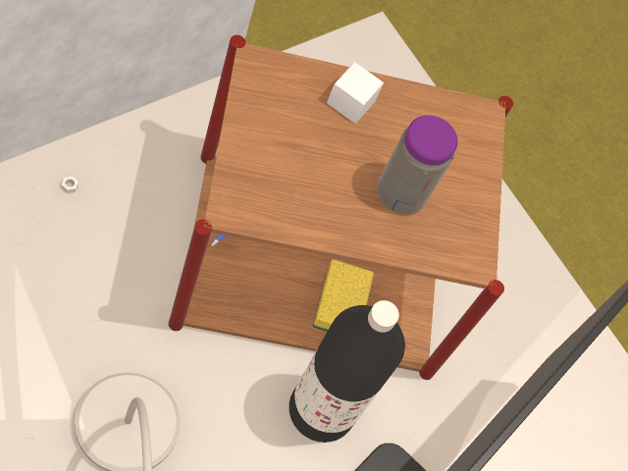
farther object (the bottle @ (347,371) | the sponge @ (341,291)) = sponge
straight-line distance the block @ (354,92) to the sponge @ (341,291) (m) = 0.31
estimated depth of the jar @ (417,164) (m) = 1.31
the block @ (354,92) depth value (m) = 1.41
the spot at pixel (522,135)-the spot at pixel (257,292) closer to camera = spot at pixel (257,292)
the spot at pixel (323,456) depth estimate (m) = 1.54
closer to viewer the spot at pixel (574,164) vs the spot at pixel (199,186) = spot at pixel (199,186)
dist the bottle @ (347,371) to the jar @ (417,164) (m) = 0.24
